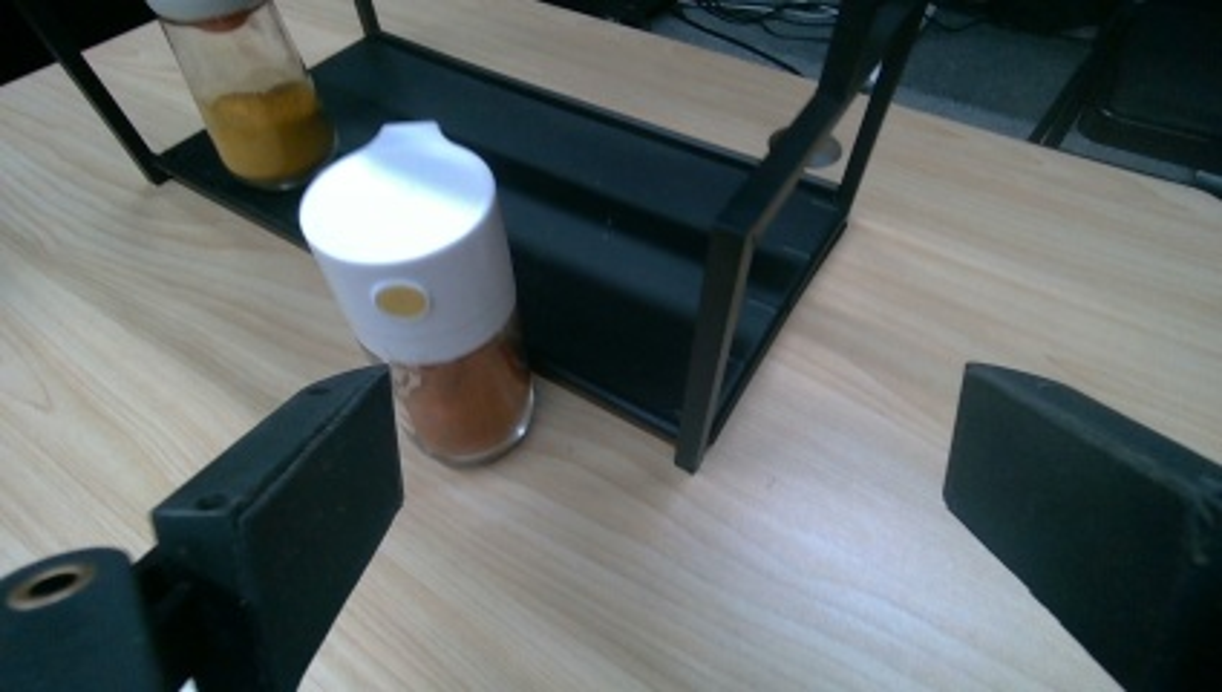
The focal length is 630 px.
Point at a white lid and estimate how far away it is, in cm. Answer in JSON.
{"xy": [402, 214], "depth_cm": 18.4}
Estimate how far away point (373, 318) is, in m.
0.19
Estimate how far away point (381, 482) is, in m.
0.08
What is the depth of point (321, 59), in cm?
50.2
